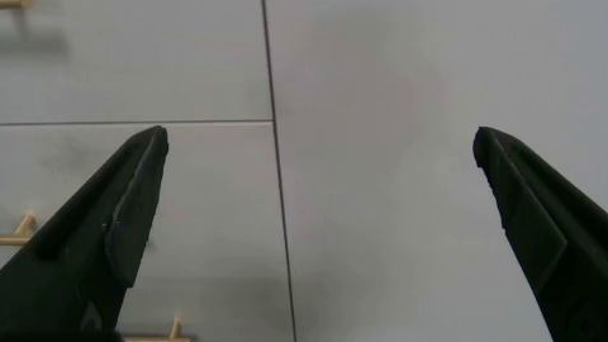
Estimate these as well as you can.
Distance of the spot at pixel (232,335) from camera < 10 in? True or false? false
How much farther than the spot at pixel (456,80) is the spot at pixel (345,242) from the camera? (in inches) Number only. 5.7
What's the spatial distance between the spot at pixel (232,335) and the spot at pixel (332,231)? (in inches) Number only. 11.1
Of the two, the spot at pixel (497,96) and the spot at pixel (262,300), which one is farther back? spot at pixel (262,300)
